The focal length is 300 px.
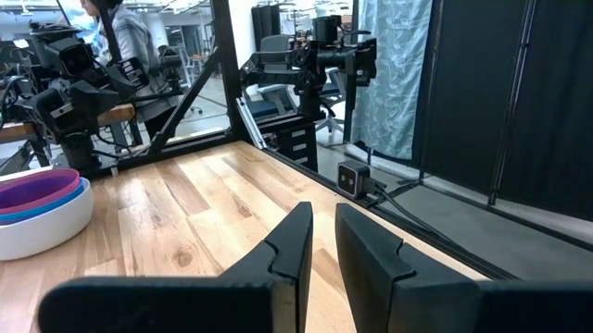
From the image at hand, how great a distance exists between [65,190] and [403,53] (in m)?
2.313

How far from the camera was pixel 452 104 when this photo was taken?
2028mm

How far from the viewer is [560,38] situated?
147.2 cm

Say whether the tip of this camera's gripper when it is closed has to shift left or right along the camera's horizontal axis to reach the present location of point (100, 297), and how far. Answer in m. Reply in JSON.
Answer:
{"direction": "left", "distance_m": 0.033}

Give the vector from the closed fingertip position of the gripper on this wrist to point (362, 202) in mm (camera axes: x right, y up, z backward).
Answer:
(85, -29, -337)

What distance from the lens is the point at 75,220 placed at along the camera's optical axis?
431mm

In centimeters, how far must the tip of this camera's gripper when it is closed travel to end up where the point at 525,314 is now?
7.6

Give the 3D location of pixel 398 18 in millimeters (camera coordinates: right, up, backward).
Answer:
(738, 1120, -2195)

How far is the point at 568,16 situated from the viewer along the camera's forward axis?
1.430 meters

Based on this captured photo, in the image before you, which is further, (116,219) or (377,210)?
(116,219)

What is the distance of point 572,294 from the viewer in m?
0.035

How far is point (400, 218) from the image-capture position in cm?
40.0

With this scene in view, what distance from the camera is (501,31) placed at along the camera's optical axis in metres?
1.668

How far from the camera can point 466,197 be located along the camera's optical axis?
206.7 centimetres

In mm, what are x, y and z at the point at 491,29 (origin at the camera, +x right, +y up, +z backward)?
(1108, 809, -1705)

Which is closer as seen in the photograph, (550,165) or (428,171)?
(550,165)

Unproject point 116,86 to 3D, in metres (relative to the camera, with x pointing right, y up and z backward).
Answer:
(-0.309, 0.141, -0.503)

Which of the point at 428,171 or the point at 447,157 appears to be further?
the point at 428,171

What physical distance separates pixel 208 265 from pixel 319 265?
0.431ft

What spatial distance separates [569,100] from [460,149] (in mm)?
648

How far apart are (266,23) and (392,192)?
327.4 cm

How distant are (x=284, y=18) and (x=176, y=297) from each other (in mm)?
4785

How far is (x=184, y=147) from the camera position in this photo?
0.744 metres

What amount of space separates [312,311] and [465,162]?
6.952 ft

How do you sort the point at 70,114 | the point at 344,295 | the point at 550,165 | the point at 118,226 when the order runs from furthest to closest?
the point at 550,165, the point at 70,114, the point at 118,226, the point at 344,295

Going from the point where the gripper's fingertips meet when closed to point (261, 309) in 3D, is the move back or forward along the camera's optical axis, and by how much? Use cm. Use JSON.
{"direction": "back", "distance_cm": 7.5}

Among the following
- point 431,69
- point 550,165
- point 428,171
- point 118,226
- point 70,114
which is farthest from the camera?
point 428,171
